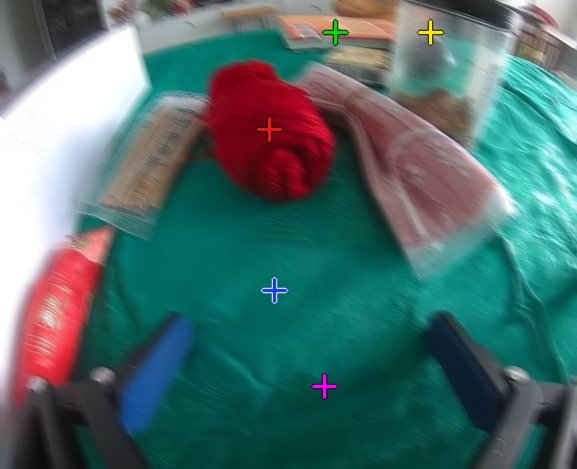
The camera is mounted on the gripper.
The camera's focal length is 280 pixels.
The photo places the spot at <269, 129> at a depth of 0.121 m.
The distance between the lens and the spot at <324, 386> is 0.095 m.
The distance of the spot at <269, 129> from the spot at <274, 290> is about 0.072 m.
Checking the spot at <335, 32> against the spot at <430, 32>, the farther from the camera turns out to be the spot at <335, 32>.
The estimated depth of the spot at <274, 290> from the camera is 0.122 m.
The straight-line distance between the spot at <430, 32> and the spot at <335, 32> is 0.272 m.
